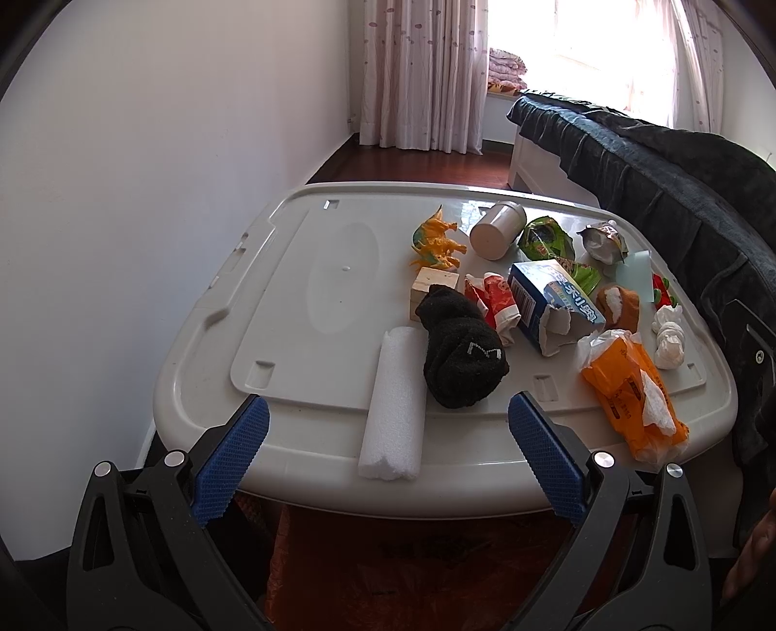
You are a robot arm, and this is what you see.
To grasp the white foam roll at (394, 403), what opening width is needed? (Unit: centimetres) ~3.6 cm
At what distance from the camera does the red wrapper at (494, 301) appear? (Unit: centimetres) ~23.8 cm
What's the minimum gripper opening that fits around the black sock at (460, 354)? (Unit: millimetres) ~49 mm
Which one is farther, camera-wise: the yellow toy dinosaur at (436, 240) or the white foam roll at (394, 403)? the yellow toy dinosaur
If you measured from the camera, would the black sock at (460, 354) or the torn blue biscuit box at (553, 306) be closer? the black sock
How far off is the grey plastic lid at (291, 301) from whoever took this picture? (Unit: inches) ~10.8 in
